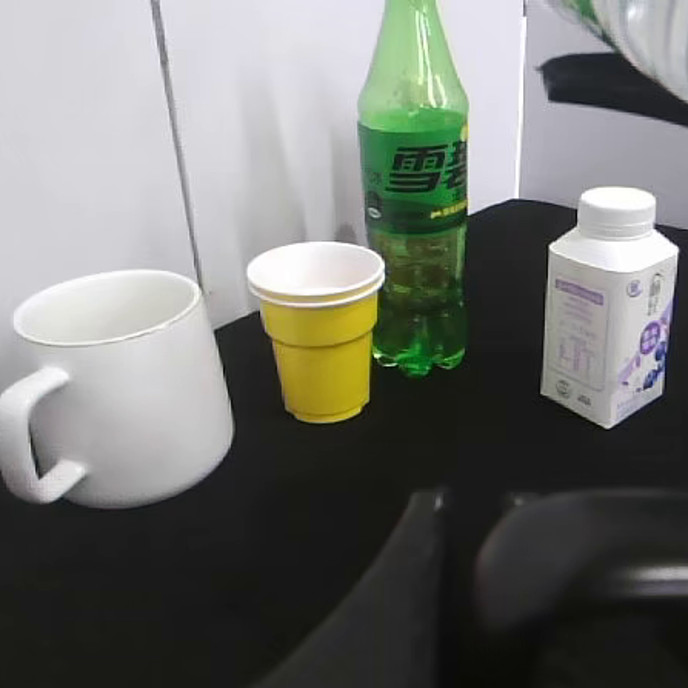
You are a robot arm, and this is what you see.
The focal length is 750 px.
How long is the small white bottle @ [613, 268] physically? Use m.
around 0.126 meters
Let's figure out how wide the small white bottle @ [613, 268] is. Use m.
around 0.067 meters
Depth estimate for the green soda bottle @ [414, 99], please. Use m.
around 0.385 meters
